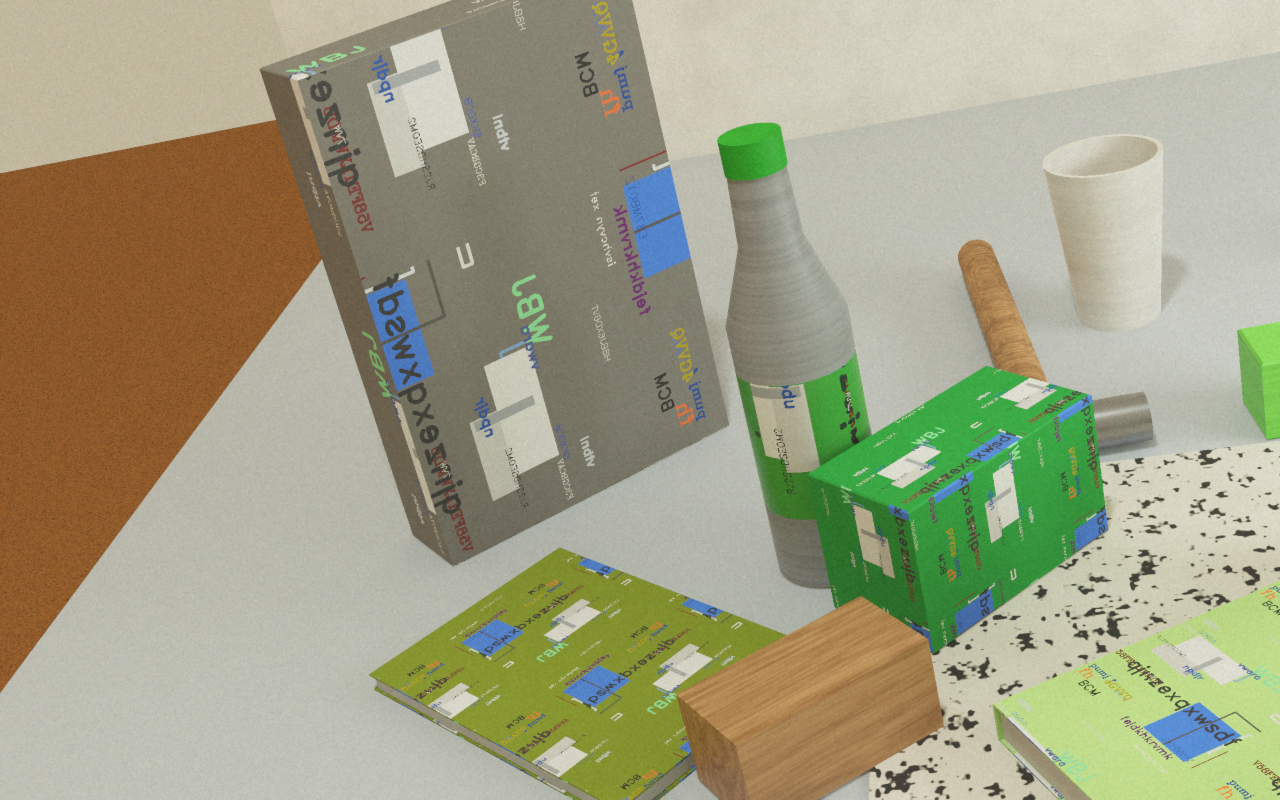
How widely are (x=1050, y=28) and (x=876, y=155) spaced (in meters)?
0.189

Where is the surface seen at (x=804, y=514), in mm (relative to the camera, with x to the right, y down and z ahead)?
(81, 57, 835)

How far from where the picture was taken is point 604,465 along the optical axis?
0.996m

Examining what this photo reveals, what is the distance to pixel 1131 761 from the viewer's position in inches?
25.90

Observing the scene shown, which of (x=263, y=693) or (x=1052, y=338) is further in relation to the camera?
(x=1052, y=338)

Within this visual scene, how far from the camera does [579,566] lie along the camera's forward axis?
0.908m

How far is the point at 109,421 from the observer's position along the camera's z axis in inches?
133.60

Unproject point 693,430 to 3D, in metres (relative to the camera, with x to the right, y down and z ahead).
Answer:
(0.032, 0.019, 1.024)

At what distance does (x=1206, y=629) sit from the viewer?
72.0 cm

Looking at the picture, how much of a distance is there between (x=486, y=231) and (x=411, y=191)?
50mm

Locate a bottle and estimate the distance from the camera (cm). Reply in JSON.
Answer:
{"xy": [787, 347], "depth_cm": 79.3}

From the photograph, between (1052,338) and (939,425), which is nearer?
(939,425)

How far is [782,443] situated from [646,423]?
0.196 meters

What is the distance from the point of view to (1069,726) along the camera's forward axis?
26.94 inches

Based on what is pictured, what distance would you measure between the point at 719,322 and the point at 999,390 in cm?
37.6

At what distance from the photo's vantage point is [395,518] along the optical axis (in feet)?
3.374

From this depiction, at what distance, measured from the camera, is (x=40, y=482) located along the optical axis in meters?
3.195

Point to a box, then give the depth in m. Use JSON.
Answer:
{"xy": [502, 255], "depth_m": 0.923}

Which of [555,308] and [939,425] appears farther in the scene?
[555,308]
